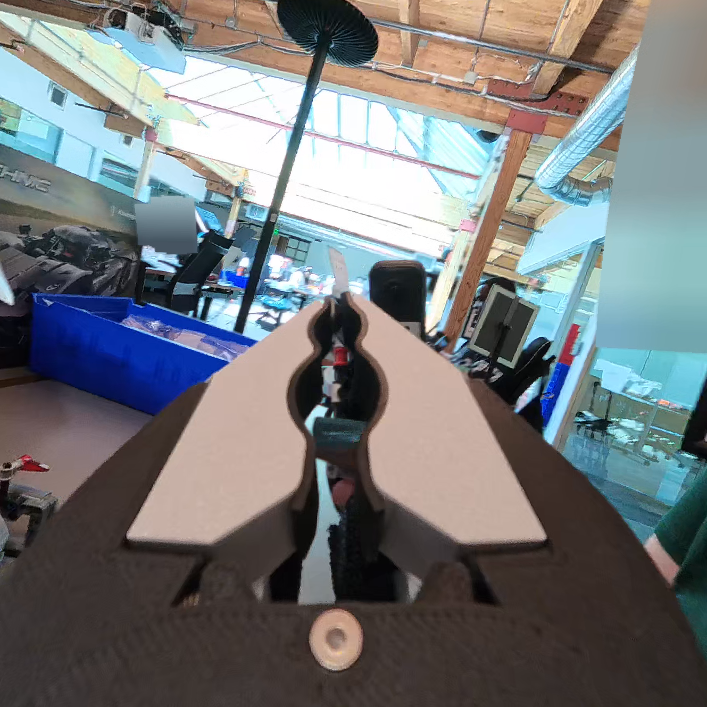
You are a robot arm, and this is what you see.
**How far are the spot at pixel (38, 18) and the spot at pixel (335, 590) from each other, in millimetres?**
6607 millimetres

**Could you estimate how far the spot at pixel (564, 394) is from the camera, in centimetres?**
434.9 centimetres

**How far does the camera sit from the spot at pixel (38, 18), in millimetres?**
4434 millimetres

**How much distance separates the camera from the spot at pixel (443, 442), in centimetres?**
8.1 centimetres

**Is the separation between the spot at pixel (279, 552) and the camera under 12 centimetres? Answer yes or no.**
yes

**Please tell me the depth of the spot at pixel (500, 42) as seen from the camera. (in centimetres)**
374.5 centimetres

